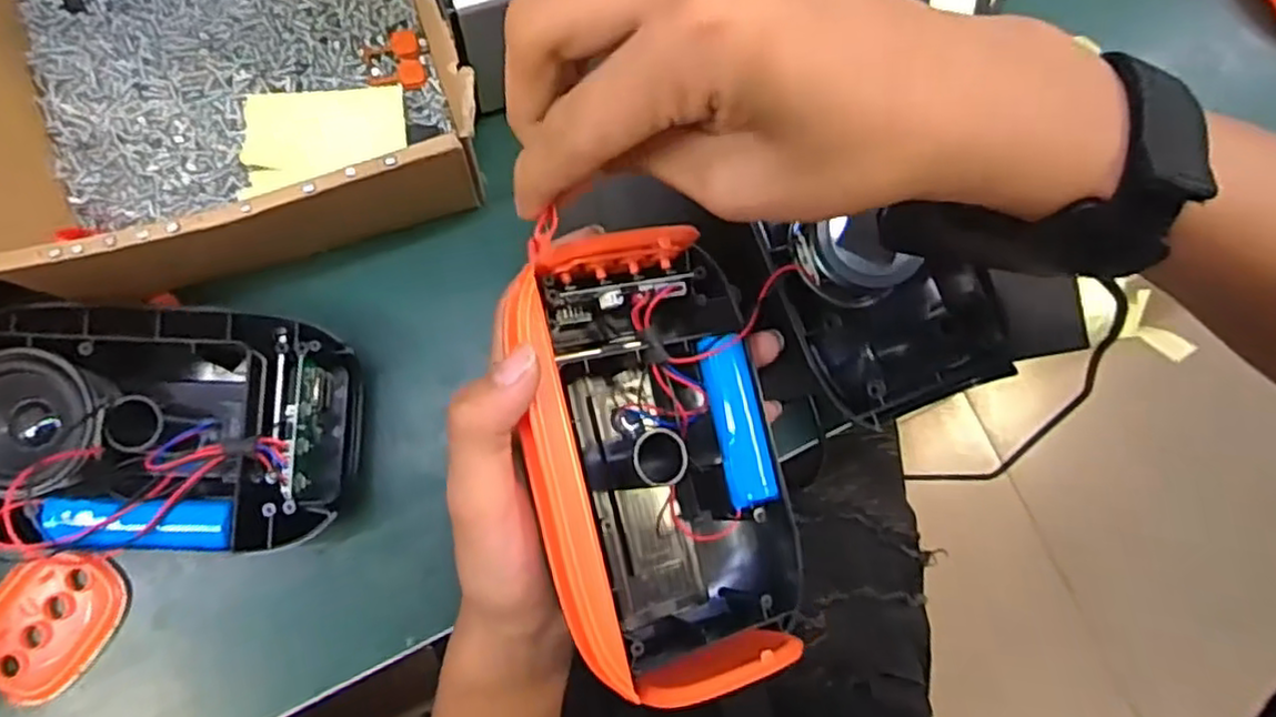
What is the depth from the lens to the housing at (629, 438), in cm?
28.6
